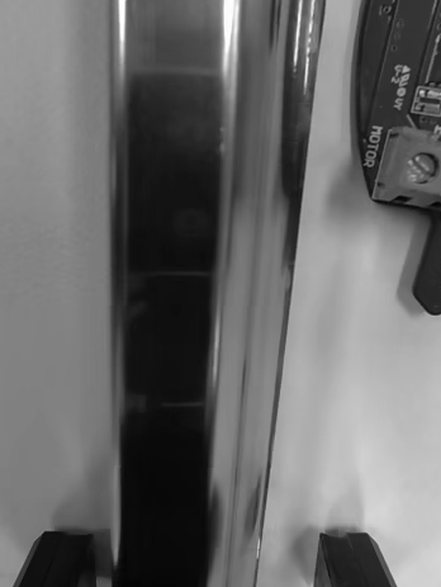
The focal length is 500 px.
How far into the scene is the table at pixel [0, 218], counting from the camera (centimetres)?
around 8 cm
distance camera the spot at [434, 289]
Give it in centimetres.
around 8 cm
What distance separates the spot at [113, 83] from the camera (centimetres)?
around 5 cm
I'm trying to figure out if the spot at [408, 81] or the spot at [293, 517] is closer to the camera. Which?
the spot at [408, 81]
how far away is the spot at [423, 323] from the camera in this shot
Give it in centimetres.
around 9 cm
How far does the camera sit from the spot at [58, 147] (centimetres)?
around 8 cm
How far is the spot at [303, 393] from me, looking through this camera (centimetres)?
around 9 cm
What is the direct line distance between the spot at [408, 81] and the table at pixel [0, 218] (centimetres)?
around 6 cm
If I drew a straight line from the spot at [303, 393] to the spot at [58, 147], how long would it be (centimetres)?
around 6 cm
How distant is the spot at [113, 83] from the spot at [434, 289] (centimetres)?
around 6 cm
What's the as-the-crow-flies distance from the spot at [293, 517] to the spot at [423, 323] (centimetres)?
around 5 cm
